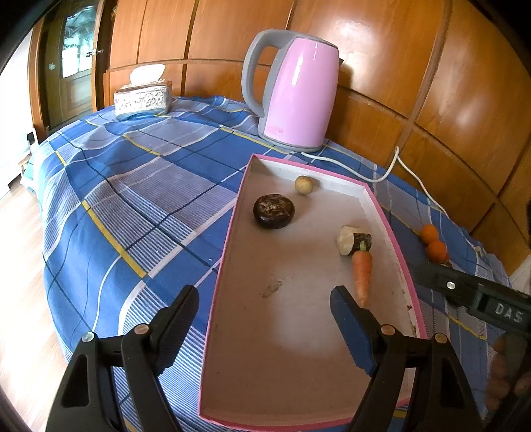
(1) Teleop here, how wide is the dark round fruit located at [274, 211] so I can set the jaws? A rough figure will do. Tell me briefly.
Solution: Maybe 4 centimeters.
(2) If I drew a straight line from the carrot located at [362, 277] to the dark round fruit located at [274, 211], how long would it be? A rough figure will do. Tell me briefly.
Solution: They're about 11 centimeters apart.
(3) Between the pink-rimmed shallow box located at [229, 239] and the silver tissue box located at [143, 96], what's closest to the camera? Tell me briefly.
Solution: Closer: the pink-rimmed shallow box
(4) Which of the carrot located at [362, 277] and the dark round fruit located at [274, 211] is the camera farther from? Tell me briefly.
Solution: The dark round fruit is more distant.
(5) Find the distance between the small tan ball located at [304, 184] and the camera. A rough figure will do. Tell me briefly.
Solution: Depth: 27 centimeters.
